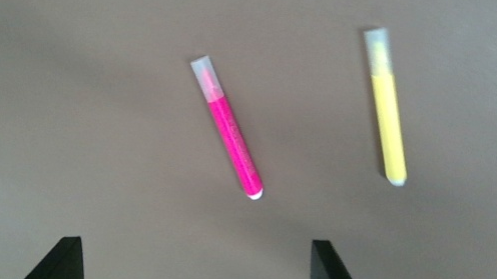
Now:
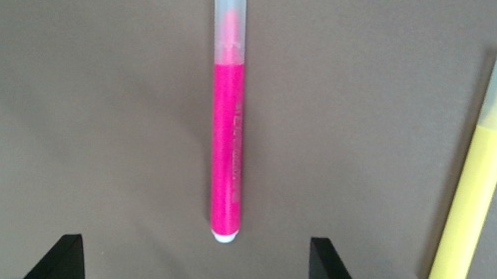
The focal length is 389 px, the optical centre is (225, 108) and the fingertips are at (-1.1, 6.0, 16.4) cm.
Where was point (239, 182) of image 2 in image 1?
[250, 161]
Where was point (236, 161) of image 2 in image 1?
[244, 150]
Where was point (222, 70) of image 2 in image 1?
[213, 104]
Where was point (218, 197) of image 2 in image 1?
[242, 175]
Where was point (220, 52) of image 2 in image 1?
[208, 95]
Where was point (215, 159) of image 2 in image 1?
[231, 155]
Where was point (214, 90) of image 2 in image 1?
[214, 116]
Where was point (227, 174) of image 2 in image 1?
[241, 160]
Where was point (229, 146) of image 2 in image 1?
[236, 144]
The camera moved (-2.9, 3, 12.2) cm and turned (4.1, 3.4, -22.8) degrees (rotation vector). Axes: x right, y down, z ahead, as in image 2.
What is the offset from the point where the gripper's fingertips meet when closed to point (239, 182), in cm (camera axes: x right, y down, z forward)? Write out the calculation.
Match in image 1: (250, 161)
Lens distortion: small
Corrected for the turn = (250, 161) rotated by (-4.1, -3.4, 22.8) degrees = (199, 190)
Parallax in x = 199 - 239 = -40 px
Pixels from centre = 199 - 225 = -26 px
Depth = (focal length * move right - pixels from centre * move ahead) / parallax = (389 * (-2.9) - (-26) * 12.2) / (-40) = (-1128.1 - (-317.2)) / (-40) = -810.9 / (-40) = 20.3 cm
Right of the camera = (x - centre x) * depth / focal length = (239 - 225) * 20.3 / 389 = 0.7 cm
Down from the camera = (y - centre y) * depth / focal length = (182 - 108) * 20.3 / 389 = 3.9 cm
From the fingertips = (right, down, depth) - fingertips = (0.7, 3.9, 20.3) - (-1.1, 6.0, 16.4) = (1.8, -2.1, 3.9) cm
Would the fingertips close on that exact spot? no
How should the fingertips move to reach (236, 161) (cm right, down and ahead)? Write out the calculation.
Match in image 1: (244, 150)
Lens distortion: small
Corrected for the turn = (244, 150) rotated by (-4.1, -3.4, 22.8) degrees = (198, 177)
Parallax in x = 198 - 236 = -38 px
Pixels from centre = 198 - 225 = -27 px
Depth = (focal length * move right - pixels from centre * move ahead) / parallax = (389 * (-2.9) - (-27) * 12.2) / (-38) = (-1128.1 - (-329.4)) / (-38) = -798.7 / (-38) = 21.0 cm
Right of the camera = (x - centre x) * depth / focal length = (236 - 225) * 21.0 / 389 = 0.6 cm
Down from the camera = (y - centre y) * depth / focal length = (161 - 108) * 21.0 / 389 = 2.9 cm
From the fingertips = (right, down, depth) - fingertips = (0.6, 2.9, 21.0) - (-1.1, 6.0, 16.4) = (1.7, -3.1, 4.6) cm
Would the fingertips close on that exact spot? no
